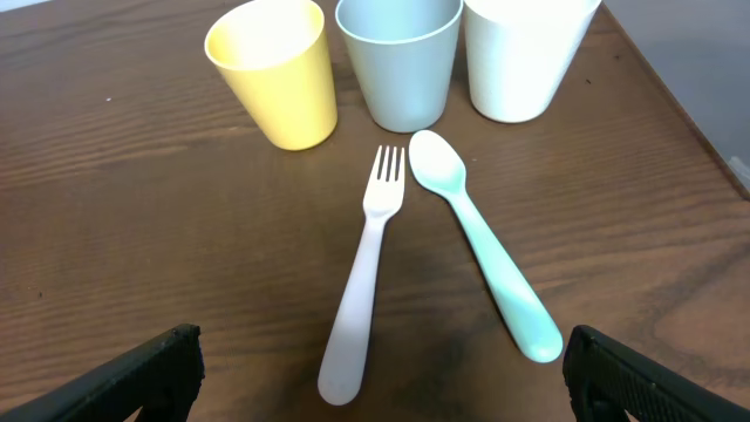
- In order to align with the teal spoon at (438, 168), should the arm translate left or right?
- right
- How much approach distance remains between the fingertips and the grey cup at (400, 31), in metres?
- about 0.233 metres
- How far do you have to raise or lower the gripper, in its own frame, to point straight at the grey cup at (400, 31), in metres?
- up by 0.069 metres
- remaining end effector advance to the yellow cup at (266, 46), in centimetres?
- about 22.1 centimetres
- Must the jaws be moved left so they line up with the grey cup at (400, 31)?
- no
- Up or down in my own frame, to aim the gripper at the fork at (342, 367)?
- down
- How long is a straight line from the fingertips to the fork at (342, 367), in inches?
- about 4.4 inches
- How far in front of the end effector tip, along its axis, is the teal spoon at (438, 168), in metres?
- about 0.169 metres
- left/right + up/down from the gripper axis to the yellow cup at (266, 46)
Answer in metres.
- left by 0.079 metres, up by 0.059 metres
